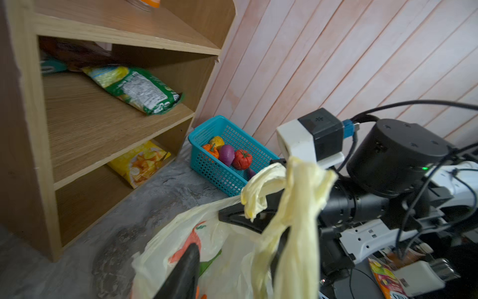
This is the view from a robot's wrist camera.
If the yellow chip packet located at (137, 165) were slid sideways to the farther side edge of the photo, which edge would it reach, left or right?
right
Starting from the middle of the photo, should the arm slide right or left to touch the yellow chip packet located at (137, 165)?
left
